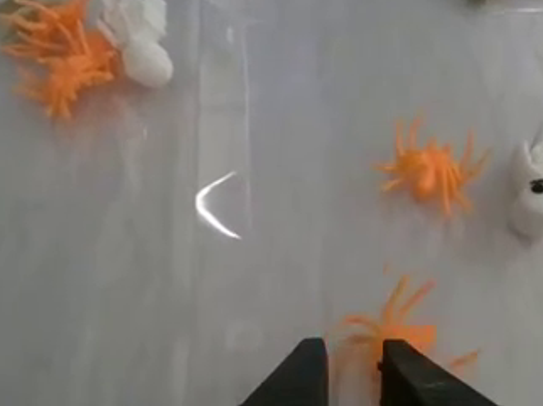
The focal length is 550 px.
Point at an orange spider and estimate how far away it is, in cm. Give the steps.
Location: (422, 169)
Opposite edges: (395, 148), (472, 179)
Size in pixels = √((472 - 395)² + (179 - 148)²) = 83 px
True size ≈ 2.2 cm
Depth = focal length · true size / size in pixels = 550 · 2.2 / 83 = 14.6 cm
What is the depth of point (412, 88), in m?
0.17
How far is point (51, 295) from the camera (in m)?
0.12
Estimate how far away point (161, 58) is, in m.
0.15
